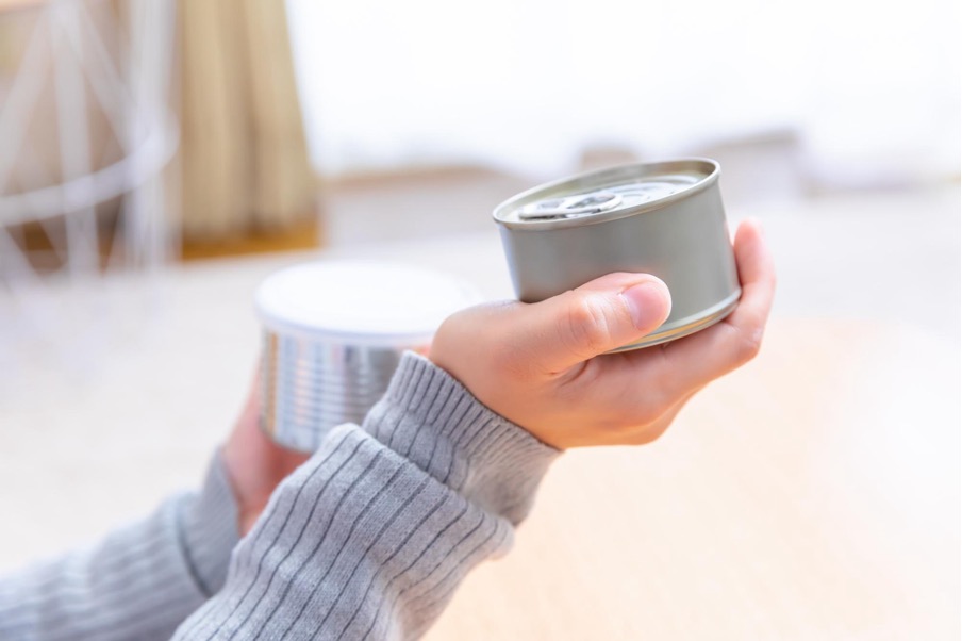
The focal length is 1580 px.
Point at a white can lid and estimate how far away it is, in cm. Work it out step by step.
Position in the image: (361, 302)
Edge pixels: (254, 302), (480, 300)
Size in the image = √((480 - 254)² + (302 - 300)²) = 226 px
Real size ≈ 10.0 cm
Distance = focal length × real size / size in the image = 1580 × 10.0 / 226 = 69.9 cm
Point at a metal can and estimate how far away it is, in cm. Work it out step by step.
Position in the image: (627, 237)
Edge pixels: (495, 220), (733, 252)
Size in the image = √((733 - 495)² + (252 - 220)²) = 240 px
Real size ≈ 7.9 cm
Distance = focal length × real size / size in the image = 1580 × 7.9 / 240 = 52.0 cm
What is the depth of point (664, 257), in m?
0.516
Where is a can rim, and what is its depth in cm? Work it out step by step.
Position in the image: (609, 176)
Edge pixels: (492, 216), (719, 167)
Size in the image = √((719 - 492)² + (216 - 167)²) = 232 px
Real size ≈ 8.1 cm
Distance = focal length × real size / size in the image = 1580 × 8.1 / 232 = 55.2 cm
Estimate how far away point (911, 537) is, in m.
0.598
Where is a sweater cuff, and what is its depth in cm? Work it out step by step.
Position in the image: (459, 438)
Edge pixels: (388, 389), (533, 491)
Size in the image = √((533 - 388)² + (491 - 389)²) = 177 px
Real size ≈ 6.6 cm
Distance = focal length × real size / size in the image = 1580 × 6.6 / 177 = 58.9 cm
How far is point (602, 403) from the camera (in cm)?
55.6
